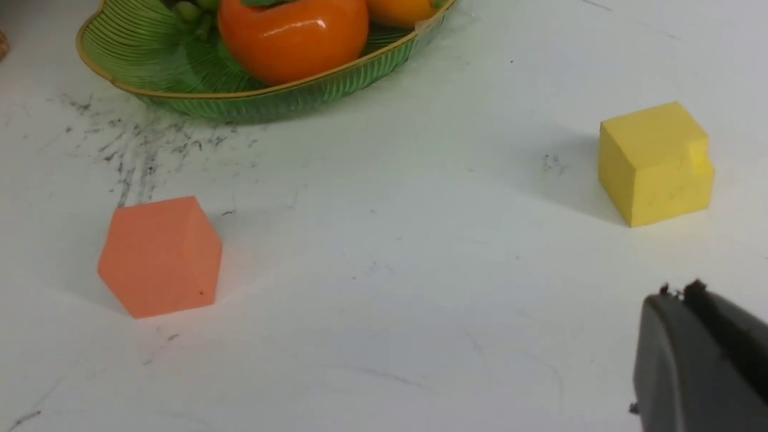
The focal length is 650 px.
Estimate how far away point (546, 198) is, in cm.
29.9
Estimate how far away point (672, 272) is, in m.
0.260
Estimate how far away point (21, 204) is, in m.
0.349
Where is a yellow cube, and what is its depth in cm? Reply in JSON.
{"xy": [657, 172], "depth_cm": 25.8}
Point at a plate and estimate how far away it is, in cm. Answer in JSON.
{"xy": [171, 67], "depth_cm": 41.2}
